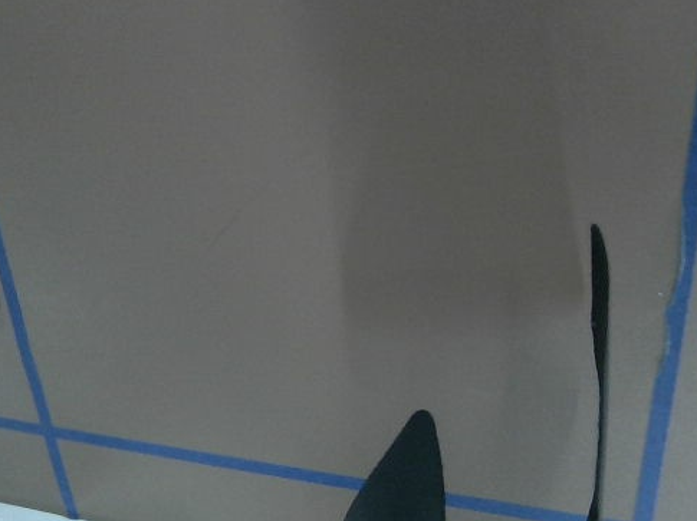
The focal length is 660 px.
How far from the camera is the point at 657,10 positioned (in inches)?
10.35

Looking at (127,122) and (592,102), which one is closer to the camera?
(592,102)

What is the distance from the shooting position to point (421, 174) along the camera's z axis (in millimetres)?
322

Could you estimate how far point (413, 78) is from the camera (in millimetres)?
304

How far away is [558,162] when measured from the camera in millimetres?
300

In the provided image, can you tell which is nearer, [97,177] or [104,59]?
[104,59]

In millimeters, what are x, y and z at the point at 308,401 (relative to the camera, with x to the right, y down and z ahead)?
(-24, 85, 403)

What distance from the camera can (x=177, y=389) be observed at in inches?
16.96

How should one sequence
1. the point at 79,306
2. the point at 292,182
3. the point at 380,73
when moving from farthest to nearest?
the point at 79,306 > the point at 292,182 > the point at 380,73

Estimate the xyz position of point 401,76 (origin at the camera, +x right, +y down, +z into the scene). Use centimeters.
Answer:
(2.5, -8.5, 30.5)

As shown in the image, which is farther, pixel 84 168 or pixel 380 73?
pixel 84 168

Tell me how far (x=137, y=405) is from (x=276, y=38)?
0.263 meters

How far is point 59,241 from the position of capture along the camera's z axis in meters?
0.408

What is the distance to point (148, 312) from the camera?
16.16 inches

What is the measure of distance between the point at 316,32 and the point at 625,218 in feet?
0.552

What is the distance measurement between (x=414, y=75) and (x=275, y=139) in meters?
0.080

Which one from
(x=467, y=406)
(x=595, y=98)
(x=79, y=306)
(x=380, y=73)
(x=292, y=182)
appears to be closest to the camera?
(x=595, y=98)

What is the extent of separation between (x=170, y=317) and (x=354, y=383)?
119 millimetres

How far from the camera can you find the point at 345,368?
15.14 inches

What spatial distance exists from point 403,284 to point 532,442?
117 millimetres

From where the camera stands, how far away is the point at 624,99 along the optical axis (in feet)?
0.920

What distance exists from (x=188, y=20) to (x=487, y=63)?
5.78 inches

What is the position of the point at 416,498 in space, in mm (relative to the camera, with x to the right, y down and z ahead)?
(20, 69, 194)
